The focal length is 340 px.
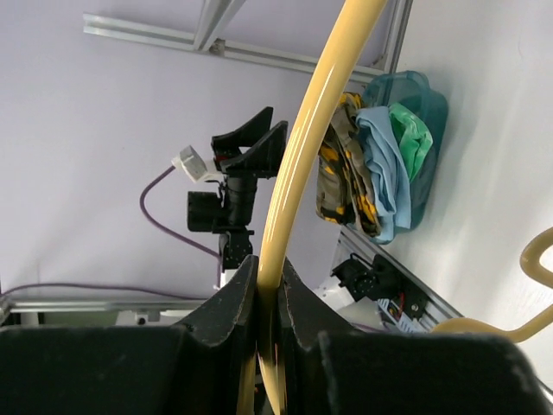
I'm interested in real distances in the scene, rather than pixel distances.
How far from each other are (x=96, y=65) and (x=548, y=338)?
974 mm

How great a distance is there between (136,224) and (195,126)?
0.994 ft

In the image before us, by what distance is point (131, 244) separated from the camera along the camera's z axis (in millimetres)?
909

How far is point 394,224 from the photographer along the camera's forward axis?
2.211 feet

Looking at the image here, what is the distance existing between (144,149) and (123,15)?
29.3 cm

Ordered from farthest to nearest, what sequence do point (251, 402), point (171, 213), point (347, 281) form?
point (171, 213) → point (347, 281) → point (251, 402)

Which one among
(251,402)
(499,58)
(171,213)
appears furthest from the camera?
(171,213)

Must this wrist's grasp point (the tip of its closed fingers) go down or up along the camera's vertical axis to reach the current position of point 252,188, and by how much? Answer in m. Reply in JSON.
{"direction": "up", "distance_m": 0.058}

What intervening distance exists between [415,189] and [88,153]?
2.453 ft

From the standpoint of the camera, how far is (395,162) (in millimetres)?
620

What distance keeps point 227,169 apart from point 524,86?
485 mm

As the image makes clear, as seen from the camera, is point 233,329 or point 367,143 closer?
point 233,329

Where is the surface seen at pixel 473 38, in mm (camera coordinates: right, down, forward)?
(368, -320, 623)

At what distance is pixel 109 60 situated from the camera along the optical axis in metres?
0.750

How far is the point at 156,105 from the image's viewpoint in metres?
0.807

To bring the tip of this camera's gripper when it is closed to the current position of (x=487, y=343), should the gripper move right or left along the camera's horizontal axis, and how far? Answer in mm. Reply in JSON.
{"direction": "right", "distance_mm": 25}

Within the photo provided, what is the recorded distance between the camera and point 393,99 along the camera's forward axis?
0.774m

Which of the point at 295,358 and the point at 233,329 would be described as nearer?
the point at 295,358

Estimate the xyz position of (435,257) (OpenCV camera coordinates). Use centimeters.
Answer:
(32.5, 9.6, 68.9)

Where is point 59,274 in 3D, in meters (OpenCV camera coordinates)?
(-0.575, 0.169, 0.886)

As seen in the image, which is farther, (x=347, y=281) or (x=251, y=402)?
(x=347, y=281)

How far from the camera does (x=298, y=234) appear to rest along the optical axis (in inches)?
40.99

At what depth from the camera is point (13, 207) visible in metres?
0.806

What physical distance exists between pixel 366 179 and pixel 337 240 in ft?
1.601

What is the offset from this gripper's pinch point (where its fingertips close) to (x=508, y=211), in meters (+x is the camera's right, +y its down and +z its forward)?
(0.377, -0.019, 0.390)

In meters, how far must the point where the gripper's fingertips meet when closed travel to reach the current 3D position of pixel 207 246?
0.842

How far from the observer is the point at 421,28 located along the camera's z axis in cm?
76.6
